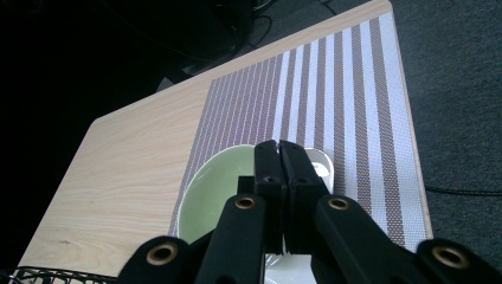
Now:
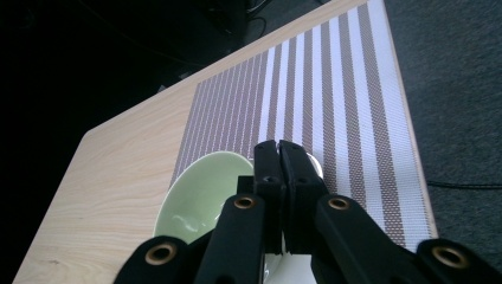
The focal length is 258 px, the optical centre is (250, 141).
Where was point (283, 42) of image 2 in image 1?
[298, 47]
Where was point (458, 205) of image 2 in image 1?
[448, 209]
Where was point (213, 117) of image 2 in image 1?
[228, 113]
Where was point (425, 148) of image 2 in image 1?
[420, 154]
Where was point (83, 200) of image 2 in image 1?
[93, 185]
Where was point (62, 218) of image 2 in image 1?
[71, 201]
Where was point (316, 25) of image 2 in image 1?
[330, 34]
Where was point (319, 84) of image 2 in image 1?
[331, 89]
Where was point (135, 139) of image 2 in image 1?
[147, 129]
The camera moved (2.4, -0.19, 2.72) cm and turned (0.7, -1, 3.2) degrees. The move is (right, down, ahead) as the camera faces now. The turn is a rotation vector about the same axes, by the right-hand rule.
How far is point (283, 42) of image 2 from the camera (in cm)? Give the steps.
Match in image 1: (298, 47)
Lens distortion: small
Without the rotation = (298, 47) rotated by (-0.7, 1, -3.2) degrees = (297, 48)
Shift in x = 297 - 283 = 14 px
Pixels from centre = 297 - 250 = 47 px
Depth = (focal length * move right - pixels from centre * move ahead) / shift = (258 * 2.4 - 47 * 2.72) / 14 = (619.2 - 127.84) / 14 = 491.36 / 14 = 35.1 cm
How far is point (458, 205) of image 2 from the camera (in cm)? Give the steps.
Match in image 1: (448, 209)
Lens distortion: small
Without the rotation = (448, 209) rotated by (-0.7, 1, -3.2) degrees = (460, 202)
Shift in y = 202 - 205 = -3 px, too small to triangulate
Estimated depth: about 68.8 cm
